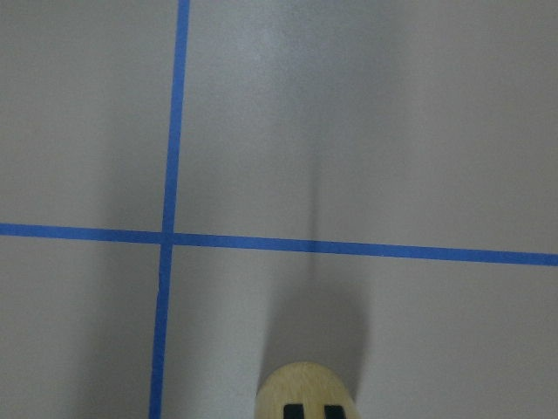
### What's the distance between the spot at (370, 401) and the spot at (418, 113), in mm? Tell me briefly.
Roughly 244 mm in a straight line.

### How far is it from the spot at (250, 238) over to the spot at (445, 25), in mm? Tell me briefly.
Somewhere around 248 mm.

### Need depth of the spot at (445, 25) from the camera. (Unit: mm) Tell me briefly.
I'd say 346 mm.

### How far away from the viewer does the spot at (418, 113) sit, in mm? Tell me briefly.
Roughly 343 mm from the viewpoint.

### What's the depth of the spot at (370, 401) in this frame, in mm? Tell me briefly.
Roughly 333 mm.

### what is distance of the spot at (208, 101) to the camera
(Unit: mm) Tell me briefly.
I'd estimate 344 mm.

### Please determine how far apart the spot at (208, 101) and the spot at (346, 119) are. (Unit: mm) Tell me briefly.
Best guess: 118 mm.

